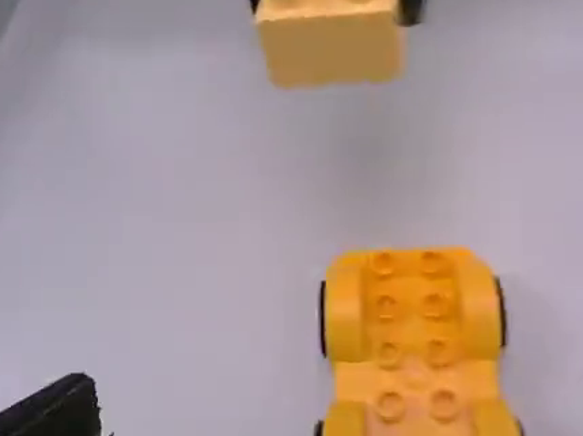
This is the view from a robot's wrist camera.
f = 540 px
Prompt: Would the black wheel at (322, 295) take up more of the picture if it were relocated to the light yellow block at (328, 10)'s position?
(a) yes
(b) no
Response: (a) yes

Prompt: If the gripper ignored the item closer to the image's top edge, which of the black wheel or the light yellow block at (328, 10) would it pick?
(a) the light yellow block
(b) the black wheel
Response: (b) the black wheel

